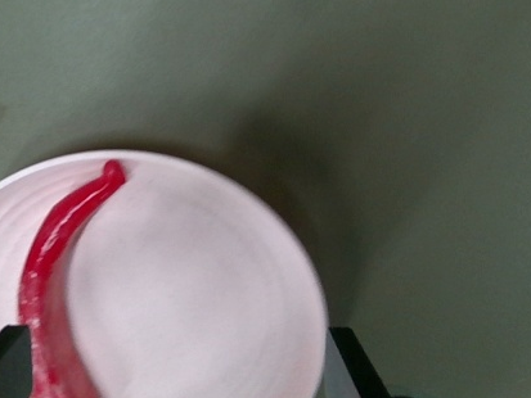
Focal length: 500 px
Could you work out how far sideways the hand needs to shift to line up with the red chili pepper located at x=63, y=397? Something like 2.5 in to the left.
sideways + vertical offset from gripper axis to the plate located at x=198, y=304 You'd move 0.1 in to the right and 1.1 in down.
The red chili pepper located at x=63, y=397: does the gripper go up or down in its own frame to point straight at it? Go down.
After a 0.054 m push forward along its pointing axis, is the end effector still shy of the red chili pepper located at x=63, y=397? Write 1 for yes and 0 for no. 1
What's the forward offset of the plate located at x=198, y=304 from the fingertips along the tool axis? 3.7 in forward.
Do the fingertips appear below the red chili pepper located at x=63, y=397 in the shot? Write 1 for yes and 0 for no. 0.
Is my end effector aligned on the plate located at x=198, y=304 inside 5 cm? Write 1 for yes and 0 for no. 1
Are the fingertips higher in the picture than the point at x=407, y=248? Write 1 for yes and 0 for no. 0.
